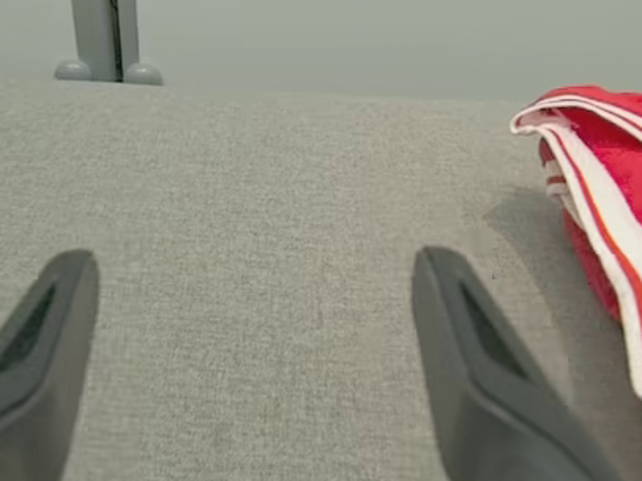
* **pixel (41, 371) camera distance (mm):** 86
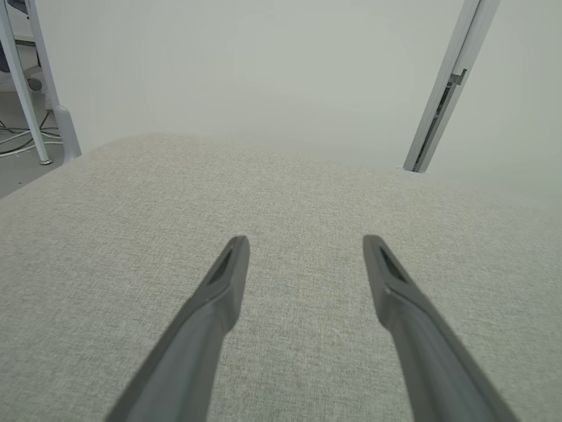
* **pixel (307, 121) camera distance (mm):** 740
